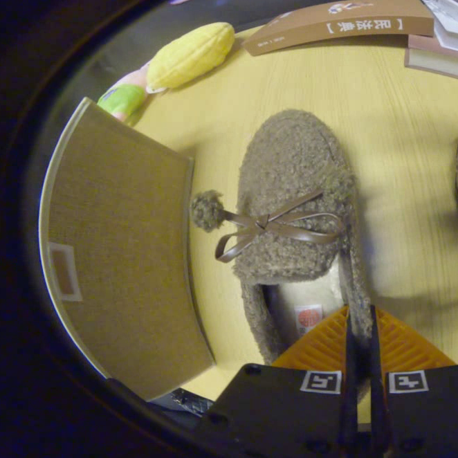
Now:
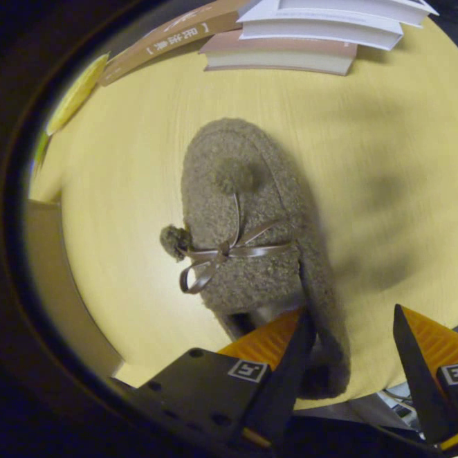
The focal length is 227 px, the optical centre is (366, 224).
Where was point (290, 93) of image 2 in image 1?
out of view
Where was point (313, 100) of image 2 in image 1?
out of view
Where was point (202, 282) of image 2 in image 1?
moved
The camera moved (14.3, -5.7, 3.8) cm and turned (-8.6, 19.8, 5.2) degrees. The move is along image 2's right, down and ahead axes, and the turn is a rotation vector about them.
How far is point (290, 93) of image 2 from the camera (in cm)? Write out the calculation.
Match in image 1: out of view, so can't triangulate
Depth by eye ≈ 18.0 cm
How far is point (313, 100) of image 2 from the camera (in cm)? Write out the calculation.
Match in image 1: out of view, so can't triangulate
Depth by eye ≈ 18.8 cm
